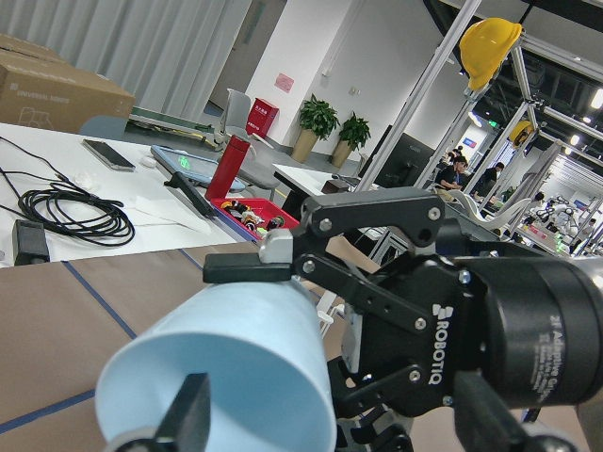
### How much left-right adjustment before the fingers are lined up with the cup located at [226, 378]?
a) left 3.8 centimeters b) right 3.8 centimeters
a)

### Depth to the cup located at [226, 378], please.
a) 23.4 centimeters b) 9.3 centimeters c) 14.8 centimeters d) 37.0 centimeters
c)

